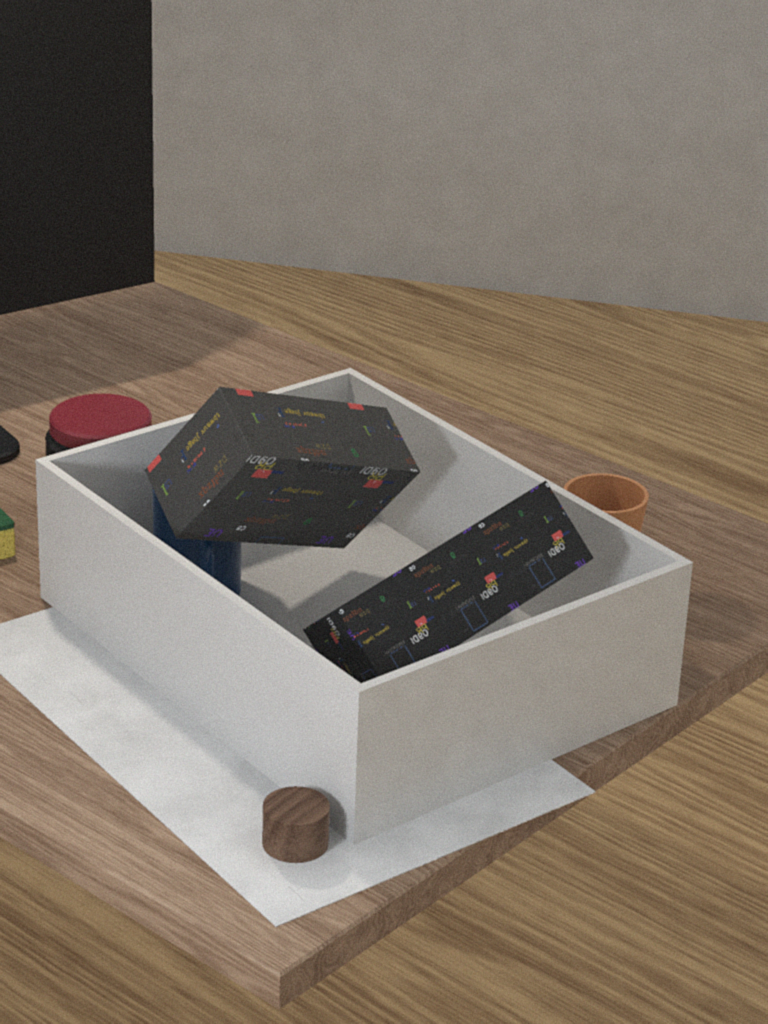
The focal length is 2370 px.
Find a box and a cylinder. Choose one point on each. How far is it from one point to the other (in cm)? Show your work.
Box: pixel (453, 589), depth ≈ 163.5 cm
Cylinder: pixel (295, 824), depth ≈ 153.8 cm
Offset across the image ≈ 18.3 cm
Depth offset = 163.5 - 153.8 = 9.7 cm
Total distance = sqrt(offset across the image^2 + depth offset^2) = sqrt(18.3^2 + 9.7^2) = 20.7 cm
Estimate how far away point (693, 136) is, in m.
4.131
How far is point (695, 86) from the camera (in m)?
4.090
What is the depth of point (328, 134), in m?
4.277
